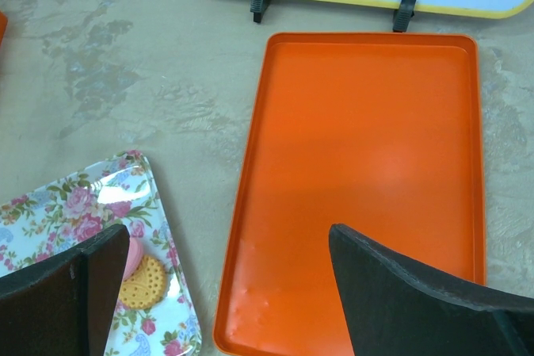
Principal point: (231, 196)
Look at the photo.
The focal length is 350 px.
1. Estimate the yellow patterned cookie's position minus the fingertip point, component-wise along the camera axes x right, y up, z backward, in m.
(-0.074, -0.061, -0.153)
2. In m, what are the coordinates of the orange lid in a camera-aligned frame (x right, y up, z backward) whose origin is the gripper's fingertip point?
(0.127, 0.065, -0.172)
